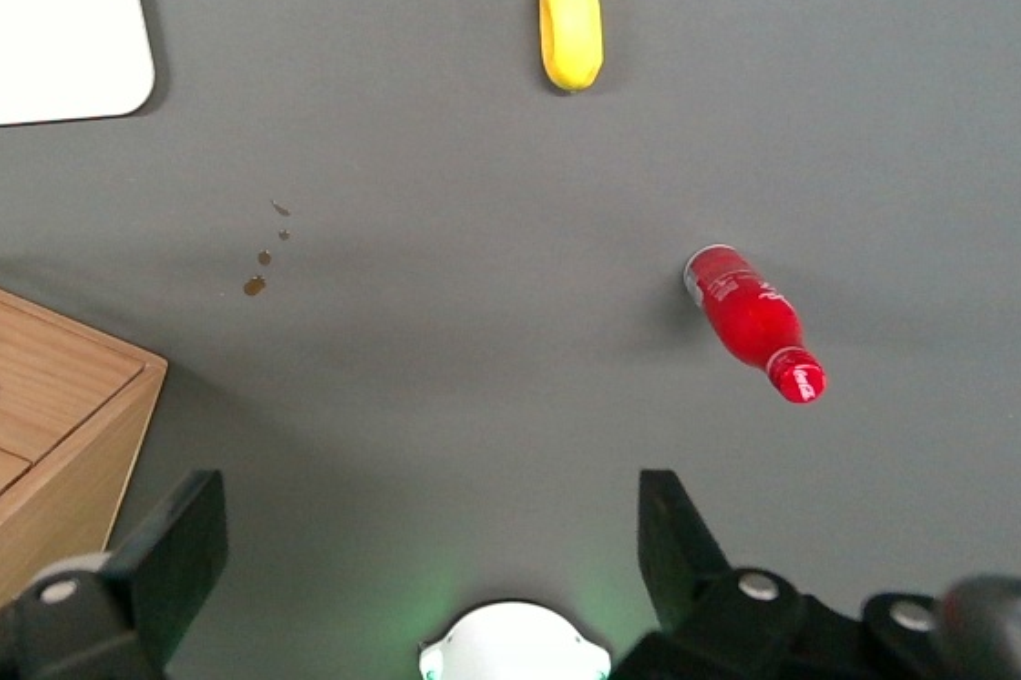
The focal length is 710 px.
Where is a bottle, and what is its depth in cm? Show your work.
Position in the image: (753, 319)
Edge pixels: (730, 351), (783, 298)
Size in the image = √((783 - 730)² + (351 - 298)²) = 75 px
Real size ≈ 4.9 cm
Distance = focal length · real size / size in the image = 710 · 4.9 / 75 = 46.4 cm
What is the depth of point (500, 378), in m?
0.613
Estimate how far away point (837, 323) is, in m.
0.586
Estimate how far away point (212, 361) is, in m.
0.619
